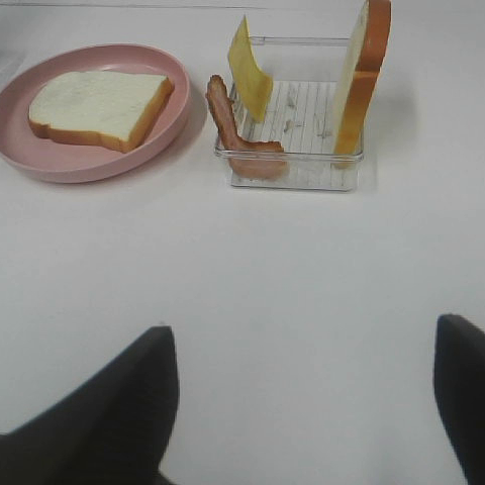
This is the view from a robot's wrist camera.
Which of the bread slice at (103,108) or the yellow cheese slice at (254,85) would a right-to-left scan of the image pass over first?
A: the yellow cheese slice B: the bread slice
A
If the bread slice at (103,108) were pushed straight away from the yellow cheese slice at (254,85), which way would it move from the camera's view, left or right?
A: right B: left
B
